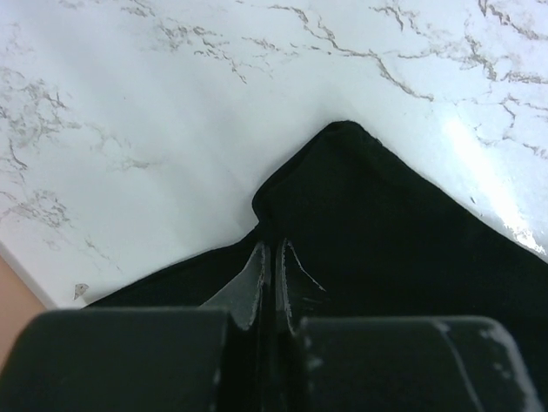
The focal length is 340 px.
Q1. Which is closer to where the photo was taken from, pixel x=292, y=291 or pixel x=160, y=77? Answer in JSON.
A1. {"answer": "pixel x=292, y=291"}

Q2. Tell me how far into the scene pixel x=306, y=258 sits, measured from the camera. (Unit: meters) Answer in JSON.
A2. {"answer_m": 0.150}

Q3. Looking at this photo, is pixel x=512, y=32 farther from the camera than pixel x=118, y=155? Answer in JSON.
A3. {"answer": false}

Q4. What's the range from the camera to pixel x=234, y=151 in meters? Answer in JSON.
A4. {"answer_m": 0.143}

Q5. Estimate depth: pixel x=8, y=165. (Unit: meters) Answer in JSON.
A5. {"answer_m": 0.159}

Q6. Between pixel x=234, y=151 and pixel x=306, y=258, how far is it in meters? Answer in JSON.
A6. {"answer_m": 0.056}

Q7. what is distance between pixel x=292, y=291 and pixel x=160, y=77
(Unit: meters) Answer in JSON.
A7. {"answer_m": 0.103}

